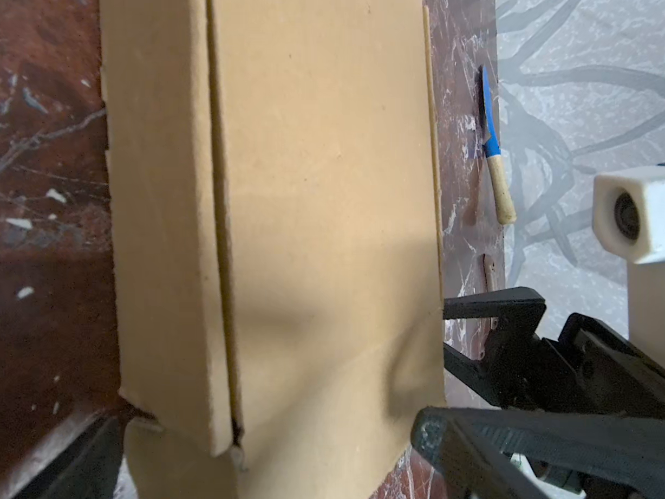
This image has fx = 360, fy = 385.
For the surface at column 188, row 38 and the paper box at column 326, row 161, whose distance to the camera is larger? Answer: The paper box at column 326, row 161.
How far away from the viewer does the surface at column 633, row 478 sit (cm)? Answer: 12.3 centimetres.
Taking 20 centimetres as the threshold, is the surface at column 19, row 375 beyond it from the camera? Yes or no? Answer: No.
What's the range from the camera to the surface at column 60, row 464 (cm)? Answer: 7.1 centimetres.
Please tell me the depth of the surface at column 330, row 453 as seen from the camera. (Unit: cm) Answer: 11.8 centimetres.
